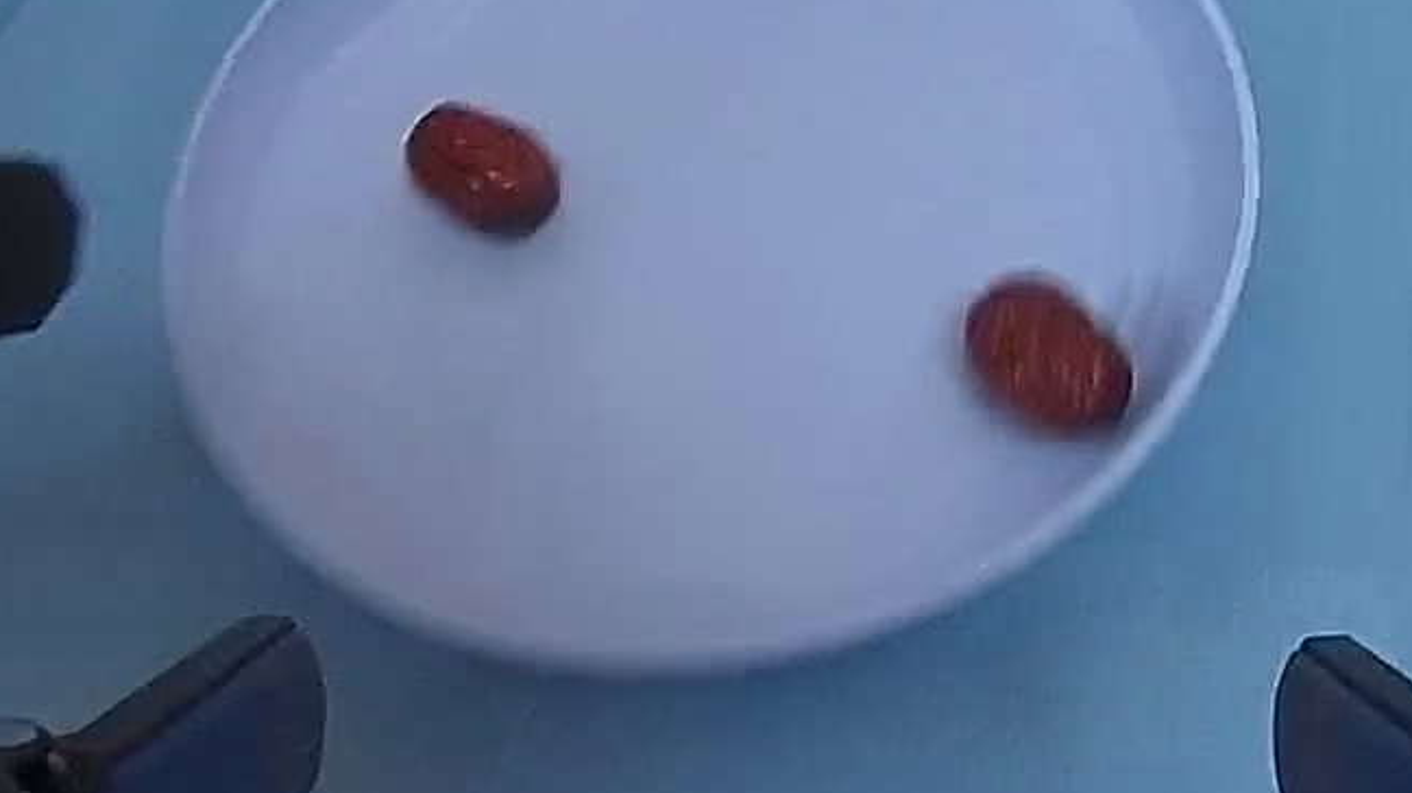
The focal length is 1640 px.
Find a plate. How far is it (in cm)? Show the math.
Position in the image: (844, 57)
Edges: (166, 224), (1254, 224)
Apparent span = 1254 - 166 = 1088 px
Actual span ≈ 19.5 cm
Distance from the camera = focal length × actual span / apparent span = 1640 × 19.5 / 1088 = 29.4 cm
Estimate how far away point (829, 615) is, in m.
0.239
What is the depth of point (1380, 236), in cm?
29.1
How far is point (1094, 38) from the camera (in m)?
0.307
